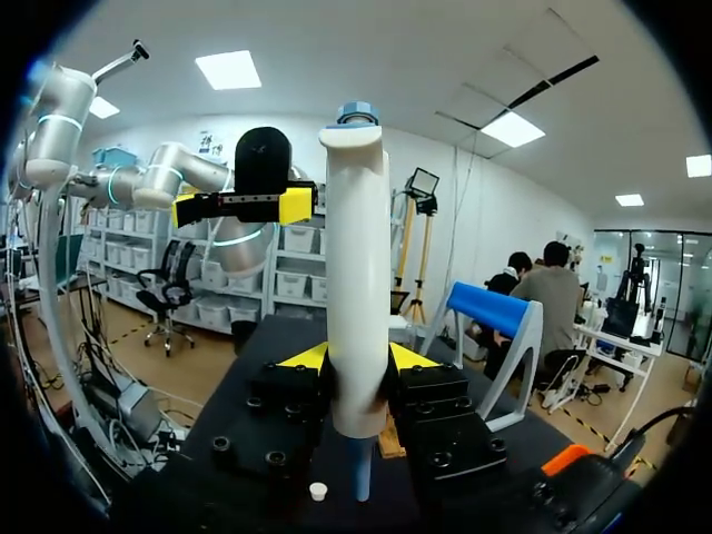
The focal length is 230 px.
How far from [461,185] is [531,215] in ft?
4.946

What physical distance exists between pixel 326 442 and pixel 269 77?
2.660m

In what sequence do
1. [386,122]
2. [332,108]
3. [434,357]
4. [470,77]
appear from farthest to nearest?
[386,122] → [332,108] → [470,77] → [434,357]

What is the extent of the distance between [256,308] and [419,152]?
2627 mm

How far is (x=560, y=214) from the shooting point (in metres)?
3.218

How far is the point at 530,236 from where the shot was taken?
3.087 m

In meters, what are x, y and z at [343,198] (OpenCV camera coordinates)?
(-0.006, -0.019, 0.072)

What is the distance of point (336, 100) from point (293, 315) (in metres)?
2.336

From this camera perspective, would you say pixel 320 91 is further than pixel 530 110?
Yes

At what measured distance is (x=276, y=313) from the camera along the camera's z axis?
2207 mm

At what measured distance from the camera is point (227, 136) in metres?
2.314

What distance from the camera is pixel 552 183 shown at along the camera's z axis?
287.1cm

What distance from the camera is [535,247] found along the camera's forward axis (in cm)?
312.0

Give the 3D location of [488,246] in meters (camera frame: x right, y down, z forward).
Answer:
(1.789, -0.194, 2.941)

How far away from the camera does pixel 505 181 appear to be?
2.955 metres

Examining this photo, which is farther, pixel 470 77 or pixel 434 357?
pixel 470 77

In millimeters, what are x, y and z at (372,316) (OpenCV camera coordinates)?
(4, 20, 80)

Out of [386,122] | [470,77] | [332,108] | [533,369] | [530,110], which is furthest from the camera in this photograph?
[386,122]

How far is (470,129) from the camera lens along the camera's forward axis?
224.9 centimetres

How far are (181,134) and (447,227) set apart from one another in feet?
12.630

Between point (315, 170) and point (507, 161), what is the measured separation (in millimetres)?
2751

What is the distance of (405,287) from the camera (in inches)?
107.60

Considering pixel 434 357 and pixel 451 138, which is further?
pixel 451 138
